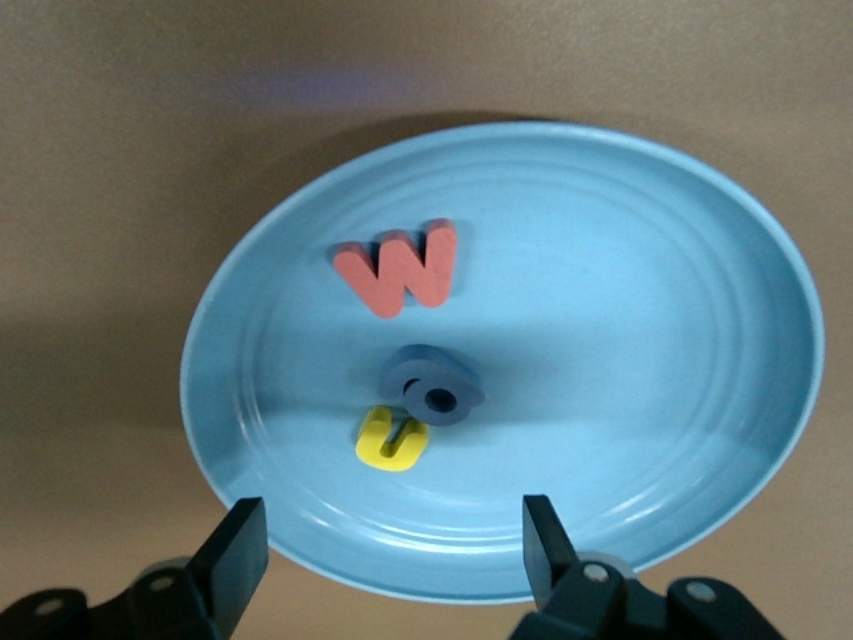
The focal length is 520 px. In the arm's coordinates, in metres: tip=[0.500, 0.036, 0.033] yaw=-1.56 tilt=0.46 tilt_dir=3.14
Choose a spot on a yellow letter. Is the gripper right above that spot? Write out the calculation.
Yellow letter: at (387, 459)
Going straight down, the gripper lands at: (398, 445)
Offset right in the image ≈ -0.005 m
Offset up in the image ≈ -0.006 m
Image right, in the arm's axes = (cos(yaw), sin(yaw)) = (cos(-1.56), sin(-1.56)) = (0.011, -1.000)
Image up, in the arm's axes = (-sin(yaw), cos(yaw)) = (1.000, 0.011)
Move = offset right × image right + offset up × image up = -0.005 × (0.011, -1.000) + (-0.006) × (1.000, 0.011) = (-0.006, 0.005) m
Goal = tip + move = (0.500, 0.036) + (-0.006, 0.005) = (0.494, 0.041) m
Length of the move = √((-0.006)² + 0.005²) = 0.008 m
Lined up (within 0.02 m)? 0.008 < 0.02, so yes
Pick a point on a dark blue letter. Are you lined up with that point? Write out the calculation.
Dark blue letter: at (428, 387)
Going straight down, the gripper lands at: (398, 445)
Offset right in the image ≈ 0.010 m
Offset up in the image ≈ 0.027 m
Image right, in the arm's axes = (cos(yaw), sin(yaw)) = (cos(-1.56), sin(-1.56)) = (0.011, -1.000)
Image up, in the arm's axes = (-sin(yaw), cos(yaw)) = (1.000, 0.011)
Move = offset right × image right + offset up × image up = 0.010 × (0.011, -1.000) + 0.027 × (1.000, 0.011) = (0.027, -0.010) m
Goal = tip + move = (0.500, 0.036) + (0.027, -0.010) = (0.527, 0.026) m
Length of the move = √(0.027² + (-0.010)²) = 0.029 m
Lined up (within 0.02 m)? 0.029 ≥ 0.02, so no
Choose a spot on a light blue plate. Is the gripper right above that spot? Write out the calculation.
Light blue plate: at (668, 268)
Going straight down, the gripper lands at: (398, 445)
Offset right in the image ≈ 0.084 m
Offset up in the image ≈ 0.067 m
Image right, in the arm's axes = (cos(yaw), sin(yaw)) = (cos(-1.56), sin(-1.56)) = (0.011, -1.000)
Image up, in the arm's axes = (-sin(yaw), cos(yaw)) = (1.000, 0.011)
Move = offset right × image right + offset up × image up = 0.084 × (0.011, -1.000) + 0.067 × (1.000, 0.011) = (0.068, -0.083) m
Goal = tip + move = (0.500, 0.036) + (0.068, -0.083) = (0.568, -0.047) m
Length of the move = √(0.068² + (-0.083)²) = 0.107 m
Lined up (within 0.02 m)? 0.107 ≥ 0.02, so no
